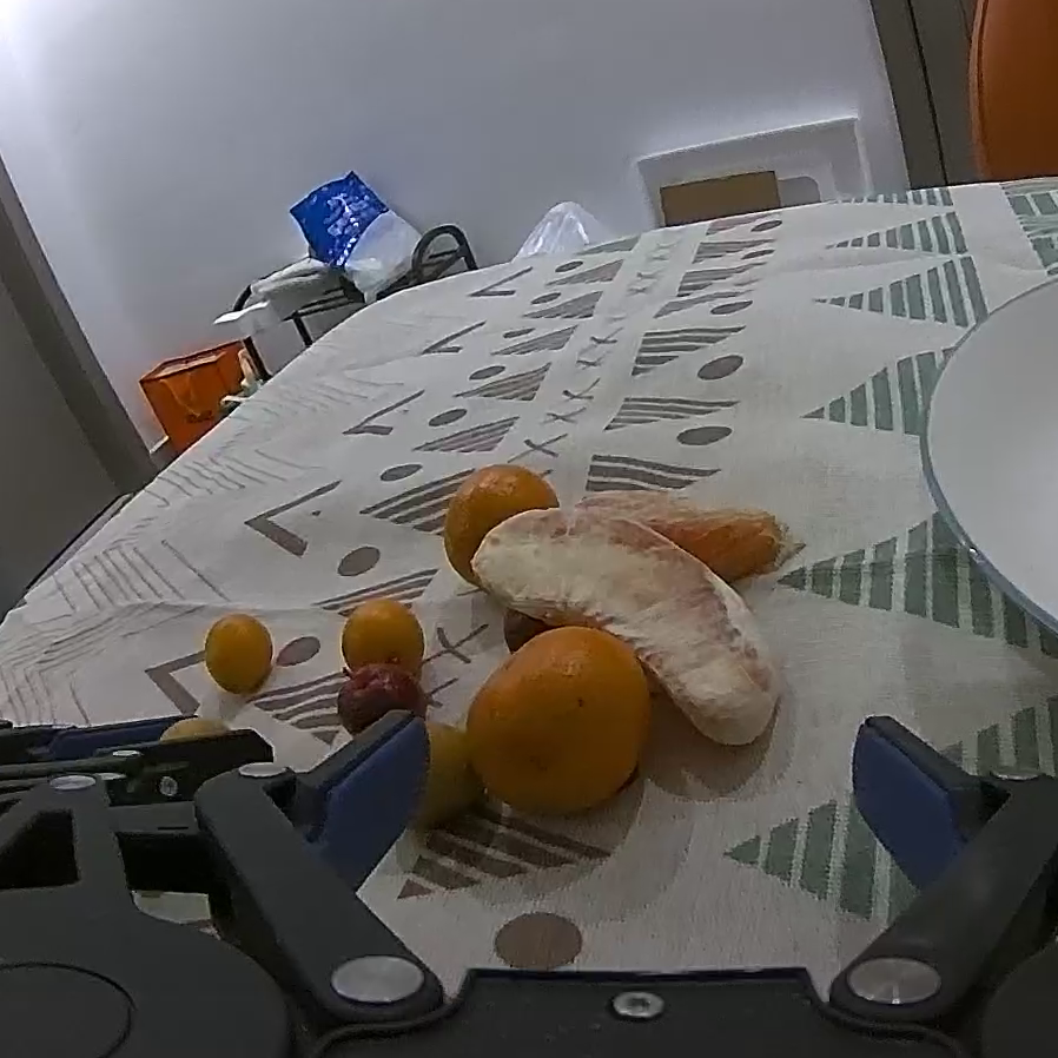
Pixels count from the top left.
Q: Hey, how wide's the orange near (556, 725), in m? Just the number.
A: 0.039
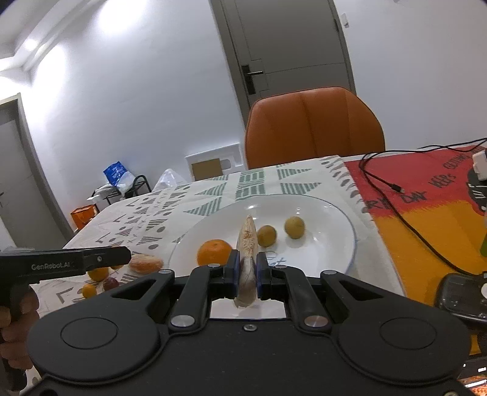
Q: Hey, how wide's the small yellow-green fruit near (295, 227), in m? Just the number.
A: 0.026
